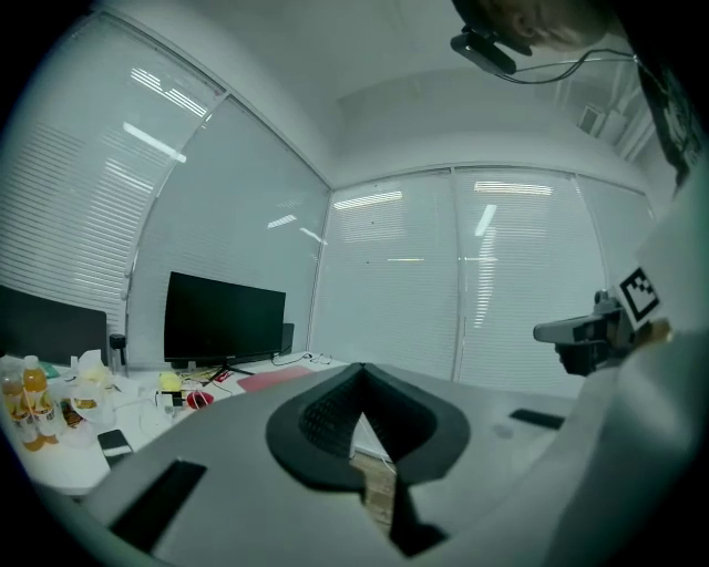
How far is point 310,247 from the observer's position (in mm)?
1438

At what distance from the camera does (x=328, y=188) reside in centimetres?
163.1

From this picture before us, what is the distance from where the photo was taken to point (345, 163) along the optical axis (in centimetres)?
169.0

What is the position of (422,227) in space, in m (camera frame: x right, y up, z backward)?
(0.501, 0.419, -1.183)

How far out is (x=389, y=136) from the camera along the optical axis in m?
1.502

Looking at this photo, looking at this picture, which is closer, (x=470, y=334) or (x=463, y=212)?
(x=470, y=334)

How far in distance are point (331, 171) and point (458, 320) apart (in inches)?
74.54

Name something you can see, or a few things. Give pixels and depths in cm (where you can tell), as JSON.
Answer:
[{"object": "white desk", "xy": [133, 422]}, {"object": "black monitor", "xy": [222, 321], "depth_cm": 65.1}]

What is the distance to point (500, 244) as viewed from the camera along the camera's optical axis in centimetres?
92.1

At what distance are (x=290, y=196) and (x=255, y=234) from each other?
46.2 centimetres

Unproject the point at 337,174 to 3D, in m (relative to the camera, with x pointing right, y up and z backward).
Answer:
(-0.216, 1.231, -1.695)

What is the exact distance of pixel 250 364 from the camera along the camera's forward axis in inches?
33.90

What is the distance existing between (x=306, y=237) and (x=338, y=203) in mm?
525

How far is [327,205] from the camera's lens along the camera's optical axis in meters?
1.623

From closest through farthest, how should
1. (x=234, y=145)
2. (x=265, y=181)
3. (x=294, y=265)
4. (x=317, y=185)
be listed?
(x=234, y=145)
(x=265, y=181)
(x=294, y=265)
(x=317, y=185)

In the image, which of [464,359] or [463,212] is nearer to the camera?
[464,359]

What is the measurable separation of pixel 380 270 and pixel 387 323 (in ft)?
1.316

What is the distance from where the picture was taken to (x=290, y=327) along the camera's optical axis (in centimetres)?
119.9
